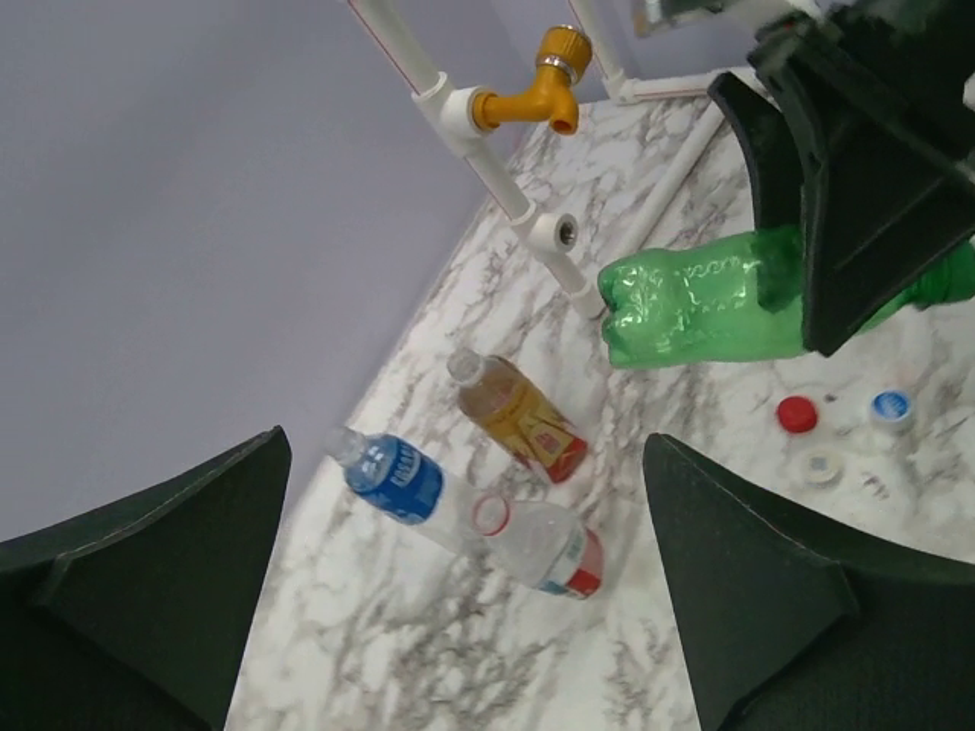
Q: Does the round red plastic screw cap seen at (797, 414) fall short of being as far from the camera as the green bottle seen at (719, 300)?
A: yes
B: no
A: B
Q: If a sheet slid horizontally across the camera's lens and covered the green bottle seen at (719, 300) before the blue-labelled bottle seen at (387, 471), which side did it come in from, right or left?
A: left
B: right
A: B
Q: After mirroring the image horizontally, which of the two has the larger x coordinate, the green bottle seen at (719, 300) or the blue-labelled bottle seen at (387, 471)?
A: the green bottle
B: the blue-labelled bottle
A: B
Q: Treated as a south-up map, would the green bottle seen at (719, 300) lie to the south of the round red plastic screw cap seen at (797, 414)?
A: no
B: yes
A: B
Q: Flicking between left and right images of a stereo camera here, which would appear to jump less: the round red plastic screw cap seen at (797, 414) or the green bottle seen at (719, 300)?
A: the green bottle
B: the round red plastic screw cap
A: B
